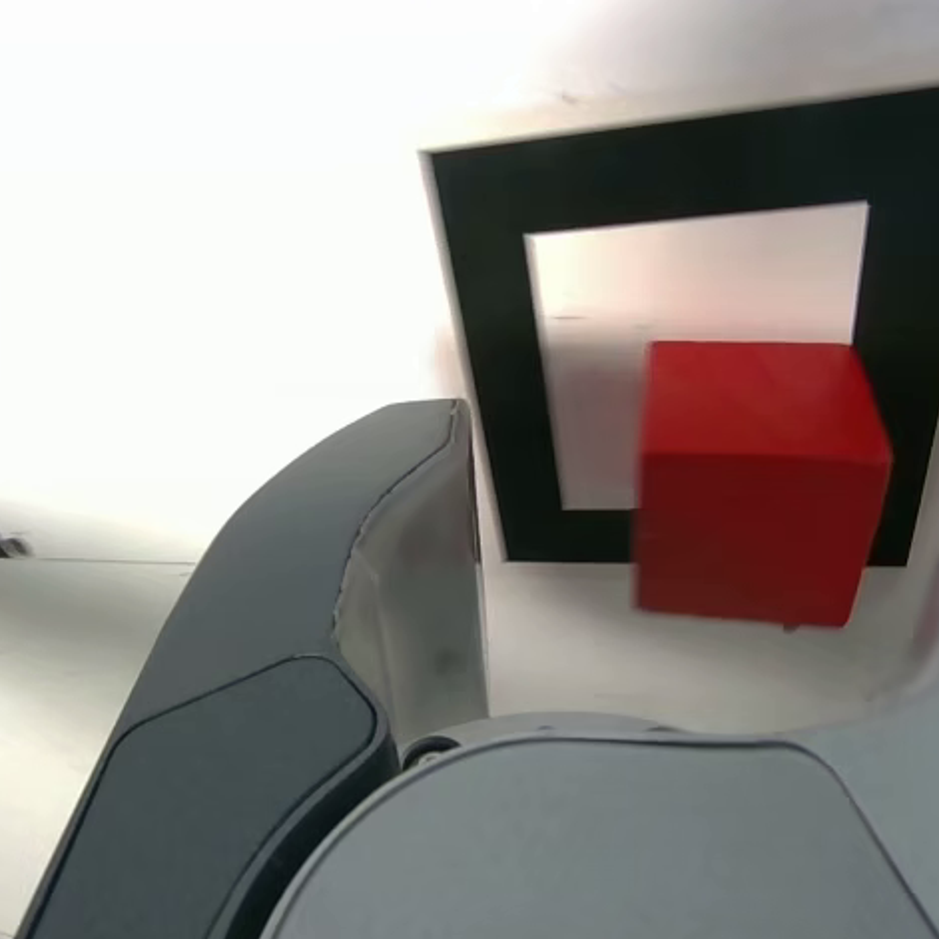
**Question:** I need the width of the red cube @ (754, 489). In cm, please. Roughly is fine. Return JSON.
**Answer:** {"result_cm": 4}

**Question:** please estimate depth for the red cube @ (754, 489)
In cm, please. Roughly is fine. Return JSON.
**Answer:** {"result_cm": 13}

